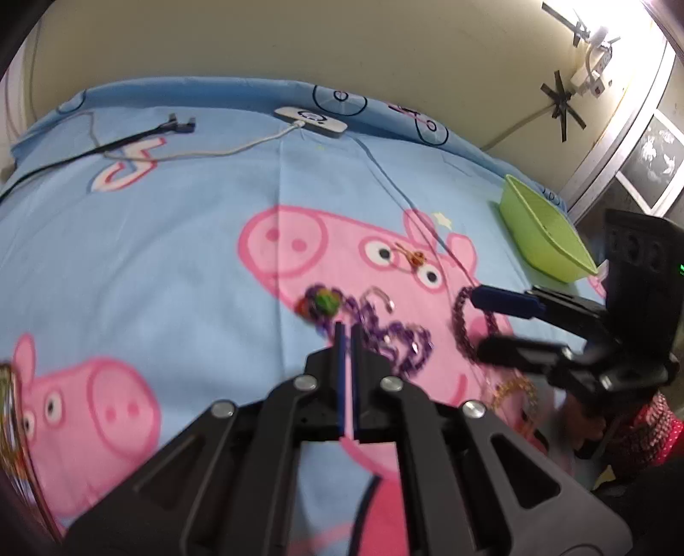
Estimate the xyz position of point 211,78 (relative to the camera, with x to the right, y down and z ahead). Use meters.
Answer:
(-0.181, -0.261, 0.249)

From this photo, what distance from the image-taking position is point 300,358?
0.434 feet

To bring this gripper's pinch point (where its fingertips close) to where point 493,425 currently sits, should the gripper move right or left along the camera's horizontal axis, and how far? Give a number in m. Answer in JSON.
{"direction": "right", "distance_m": 0.041}

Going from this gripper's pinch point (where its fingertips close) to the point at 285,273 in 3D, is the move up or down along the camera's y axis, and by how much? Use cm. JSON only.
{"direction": "up", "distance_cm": 3.3}

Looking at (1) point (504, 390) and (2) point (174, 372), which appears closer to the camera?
(2) point (174, 372)

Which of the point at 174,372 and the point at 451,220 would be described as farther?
the point at 451,220

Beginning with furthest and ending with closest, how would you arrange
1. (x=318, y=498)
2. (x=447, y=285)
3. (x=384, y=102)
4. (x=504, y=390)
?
1. (x=384, y=102)
2. (x=447, y=285)
3. (x=504, y=390)
4. (x=318, y=498)

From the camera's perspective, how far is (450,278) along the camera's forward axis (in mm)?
211

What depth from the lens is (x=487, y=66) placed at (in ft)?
0.962

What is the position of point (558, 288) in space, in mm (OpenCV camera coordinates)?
(302, 25, 284)

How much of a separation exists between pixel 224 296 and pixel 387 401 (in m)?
0.107

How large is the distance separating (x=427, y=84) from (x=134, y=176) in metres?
0.415

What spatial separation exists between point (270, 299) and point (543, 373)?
15.3 centimetres

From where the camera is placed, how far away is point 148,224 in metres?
0.144

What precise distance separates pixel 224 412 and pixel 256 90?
14.42 inches

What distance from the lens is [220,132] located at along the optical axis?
0.784 feet

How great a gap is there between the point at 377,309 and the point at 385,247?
59mm

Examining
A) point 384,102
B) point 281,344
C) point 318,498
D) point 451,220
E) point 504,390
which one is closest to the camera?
point 318,498

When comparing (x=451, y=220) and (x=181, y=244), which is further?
(x=451, y=220)

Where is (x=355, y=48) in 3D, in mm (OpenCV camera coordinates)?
(14, -312, 270)

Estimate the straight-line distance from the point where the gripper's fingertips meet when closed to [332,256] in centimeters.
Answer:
7.0

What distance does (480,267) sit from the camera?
23.6cm

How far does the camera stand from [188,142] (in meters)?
0.214

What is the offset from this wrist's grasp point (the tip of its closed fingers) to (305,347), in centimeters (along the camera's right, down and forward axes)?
(-2.1, 0.6, 0.7)

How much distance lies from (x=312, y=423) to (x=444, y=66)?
46.5 cm

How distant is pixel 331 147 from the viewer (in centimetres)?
28.4

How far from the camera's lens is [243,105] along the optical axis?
0.933ft
